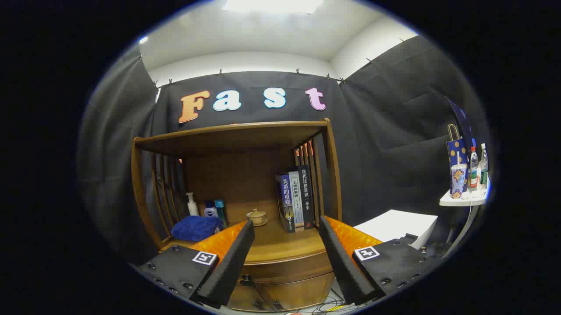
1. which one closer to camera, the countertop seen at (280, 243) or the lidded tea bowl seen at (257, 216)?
The countertop
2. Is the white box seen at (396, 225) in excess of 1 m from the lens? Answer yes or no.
No
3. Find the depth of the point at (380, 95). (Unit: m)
1.019 m
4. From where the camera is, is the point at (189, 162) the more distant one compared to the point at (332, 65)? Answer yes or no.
No
